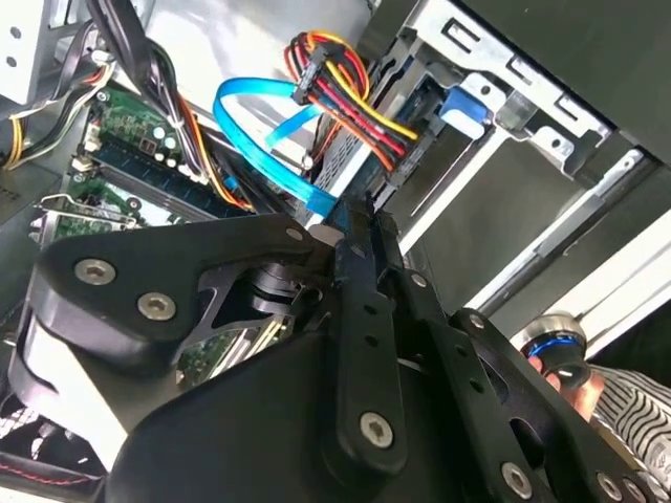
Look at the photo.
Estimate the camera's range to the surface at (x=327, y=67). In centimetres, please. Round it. 15
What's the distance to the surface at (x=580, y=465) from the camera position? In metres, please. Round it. 0.08
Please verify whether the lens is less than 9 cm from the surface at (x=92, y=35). no
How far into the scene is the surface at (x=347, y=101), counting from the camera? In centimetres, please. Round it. 15
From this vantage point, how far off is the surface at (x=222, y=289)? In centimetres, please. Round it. 10
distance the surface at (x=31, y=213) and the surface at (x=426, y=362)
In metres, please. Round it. 0.33
